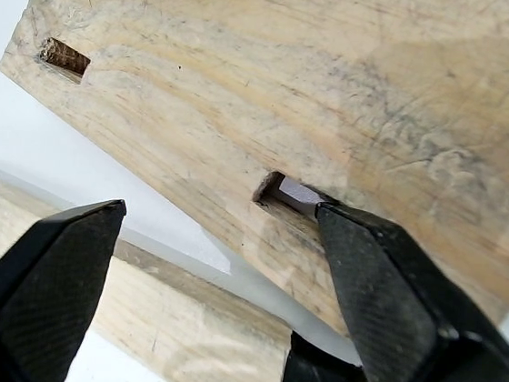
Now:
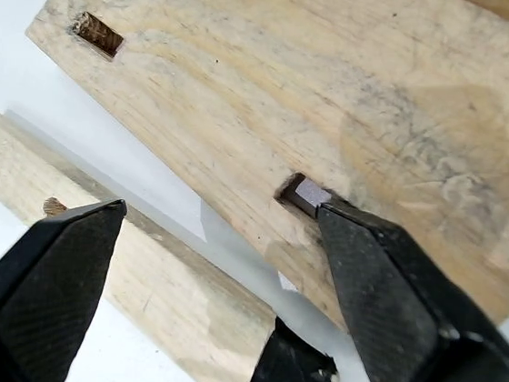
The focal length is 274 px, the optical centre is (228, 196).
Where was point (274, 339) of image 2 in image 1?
[292, 360]
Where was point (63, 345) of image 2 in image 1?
on the gripper
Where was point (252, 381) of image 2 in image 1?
out of view
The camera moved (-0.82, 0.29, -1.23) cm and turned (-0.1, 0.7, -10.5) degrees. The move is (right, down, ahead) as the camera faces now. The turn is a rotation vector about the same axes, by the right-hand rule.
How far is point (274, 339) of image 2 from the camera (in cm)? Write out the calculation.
Match in image 1: (292, 360)
Lens distortion: small
With the camera's turn undone = (292, 360) rotated by (0.1, -0.7, 10.5) degrees = (258, 368)
Parallax in y = 368 − 339 = 29 px
Pixels from centre = 368 − 196 = 172 px
Depth = (focal length × move down − pixels from centre × move ahead) ÷ parallax = (274 × 0.29 − 172 × (-1.23)) ÷ 29 = (79.46 − (-211.56)) ÷ 29 = 291.02 ÷ 29 = 10.0 cm
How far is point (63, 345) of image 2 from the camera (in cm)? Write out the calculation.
Match in image 1: it moves with the camera, so can't triangulate
Depth by eye ≈ 6.8 cm
